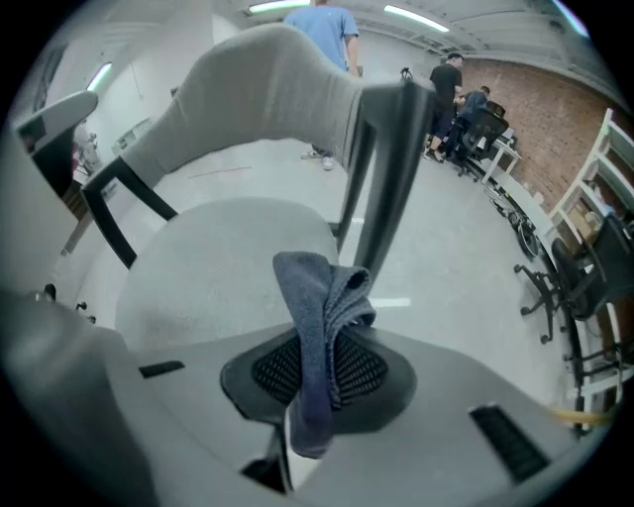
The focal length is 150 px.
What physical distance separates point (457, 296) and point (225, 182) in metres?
1.94

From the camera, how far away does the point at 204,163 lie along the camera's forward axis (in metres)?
1.55

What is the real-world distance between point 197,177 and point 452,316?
247.8cm

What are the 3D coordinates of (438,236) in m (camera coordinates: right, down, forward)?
(0.744, -0.085, 0.803)

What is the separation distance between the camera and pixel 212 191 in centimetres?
113.1

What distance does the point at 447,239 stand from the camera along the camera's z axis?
2.591ft

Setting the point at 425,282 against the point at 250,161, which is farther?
the point at 250,161

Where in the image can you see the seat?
[218, 267]

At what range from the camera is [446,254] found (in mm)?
725

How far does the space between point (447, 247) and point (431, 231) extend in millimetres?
142

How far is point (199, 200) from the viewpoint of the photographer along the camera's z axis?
3.480 feet

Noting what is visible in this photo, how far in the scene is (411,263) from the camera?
2.318ft

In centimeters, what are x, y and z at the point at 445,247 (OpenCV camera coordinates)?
(75.8, -1.5, 75.6)

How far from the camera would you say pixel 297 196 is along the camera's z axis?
3.456 ft

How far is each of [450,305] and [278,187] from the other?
1.36 metres

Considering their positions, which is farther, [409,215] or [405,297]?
[409,215]

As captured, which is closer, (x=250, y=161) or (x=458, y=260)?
(x=458, y=260)

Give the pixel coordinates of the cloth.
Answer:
(319, 327)

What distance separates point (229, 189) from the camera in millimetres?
1131
